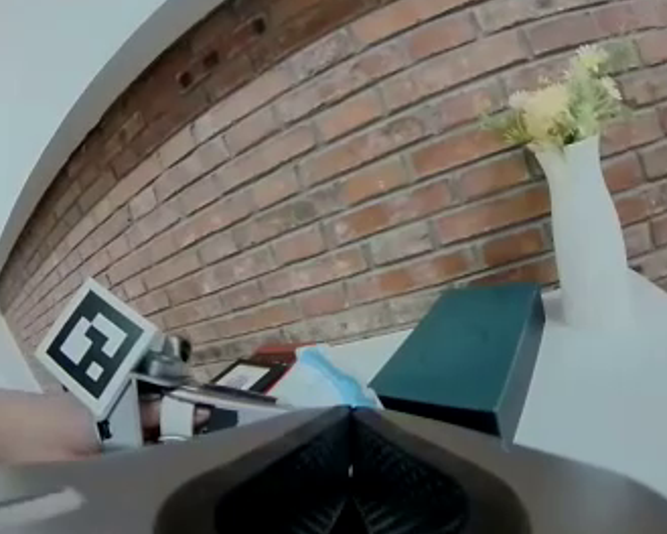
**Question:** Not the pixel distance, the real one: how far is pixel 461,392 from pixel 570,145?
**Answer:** About 28.0 centimeters.

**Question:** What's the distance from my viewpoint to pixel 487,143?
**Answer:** About 41.4 centimeters.

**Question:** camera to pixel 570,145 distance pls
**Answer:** About 25.8 centimeters.

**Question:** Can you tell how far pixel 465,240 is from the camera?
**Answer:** About 47.5 centimeters.

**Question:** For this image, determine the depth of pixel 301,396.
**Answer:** About 21.2 centimeters.

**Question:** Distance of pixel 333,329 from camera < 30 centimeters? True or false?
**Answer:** False.

